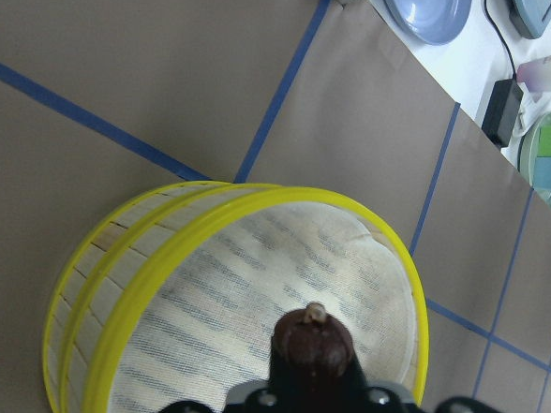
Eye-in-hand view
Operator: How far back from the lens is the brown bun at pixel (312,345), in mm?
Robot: ~136 mm
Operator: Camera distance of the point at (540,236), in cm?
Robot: ~69.0 cm
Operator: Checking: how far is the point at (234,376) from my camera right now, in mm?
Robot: ~263 mm
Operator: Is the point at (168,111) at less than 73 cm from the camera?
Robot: yes
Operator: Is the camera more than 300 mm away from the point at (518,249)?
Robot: yes
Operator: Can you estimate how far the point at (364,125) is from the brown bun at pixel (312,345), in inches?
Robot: ~13.2 in
